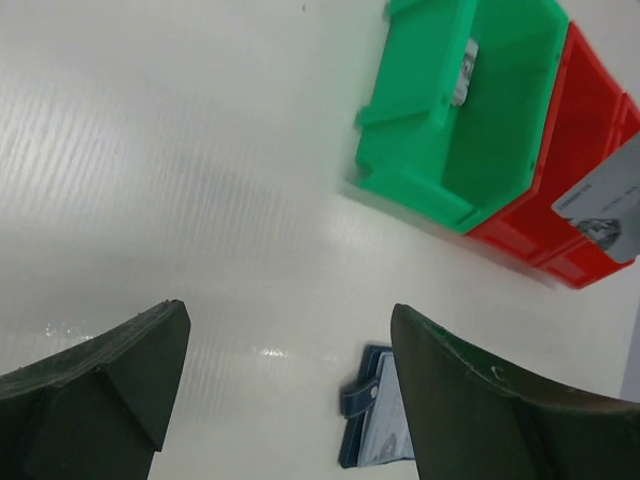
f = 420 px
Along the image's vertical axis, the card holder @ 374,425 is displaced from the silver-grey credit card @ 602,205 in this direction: down.
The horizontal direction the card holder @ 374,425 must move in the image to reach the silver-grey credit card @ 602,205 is right.
